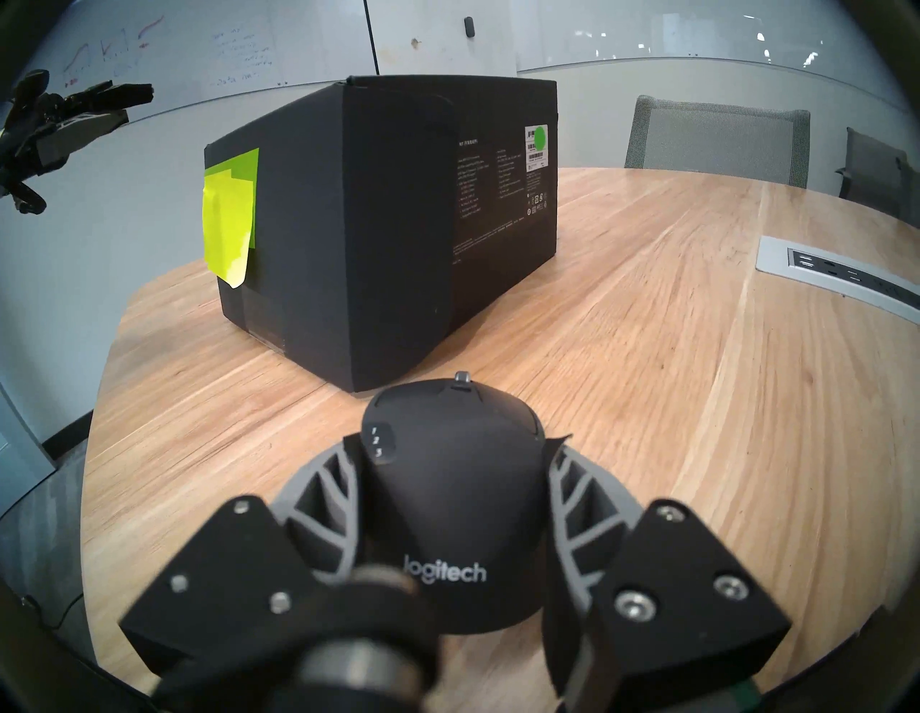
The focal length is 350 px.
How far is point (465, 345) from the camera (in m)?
0.23
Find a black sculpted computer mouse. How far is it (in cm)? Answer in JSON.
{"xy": [455, 506], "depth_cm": 8.7}
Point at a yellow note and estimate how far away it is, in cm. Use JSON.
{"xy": [228, 196], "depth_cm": 23.8}
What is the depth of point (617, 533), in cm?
7.2
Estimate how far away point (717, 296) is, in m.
0.24
